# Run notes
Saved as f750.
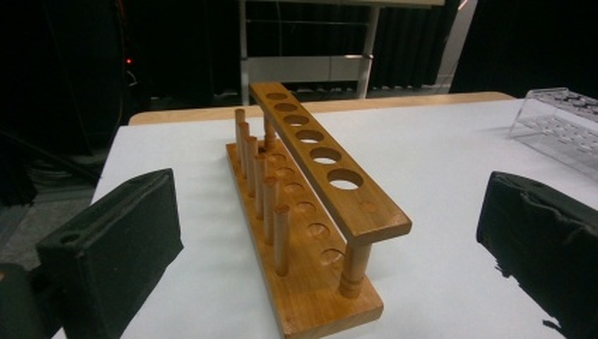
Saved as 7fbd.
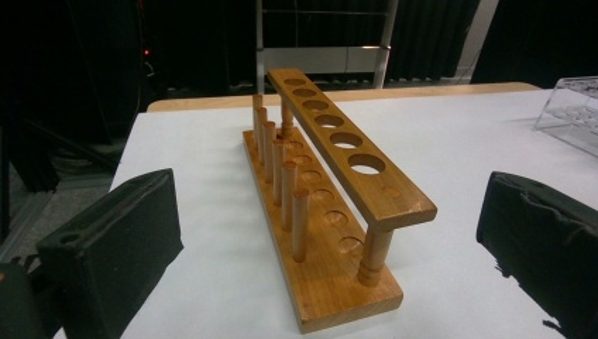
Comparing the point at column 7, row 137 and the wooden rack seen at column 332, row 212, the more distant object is the point at column 7, row 137.
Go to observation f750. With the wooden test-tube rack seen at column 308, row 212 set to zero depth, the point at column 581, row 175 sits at 0.11 m.
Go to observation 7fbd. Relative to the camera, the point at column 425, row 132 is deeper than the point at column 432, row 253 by 0.18 m.
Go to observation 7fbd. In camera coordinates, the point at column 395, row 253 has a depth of 0.24 m.
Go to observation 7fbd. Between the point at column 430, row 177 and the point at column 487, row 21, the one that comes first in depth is the point at column 430, row 177.
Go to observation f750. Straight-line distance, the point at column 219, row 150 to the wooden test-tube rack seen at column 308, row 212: 0.17 m.
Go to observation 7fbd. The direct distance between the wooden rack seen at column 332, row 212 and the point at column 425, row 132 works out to 0.24 m.
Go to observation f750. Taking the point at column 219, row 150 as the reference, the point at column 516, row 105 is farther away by 0.22 m.
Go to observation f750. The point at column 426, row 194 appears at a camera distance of 0.33 m.
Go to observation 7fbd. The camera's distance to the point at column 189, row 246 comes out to 0.23 m.
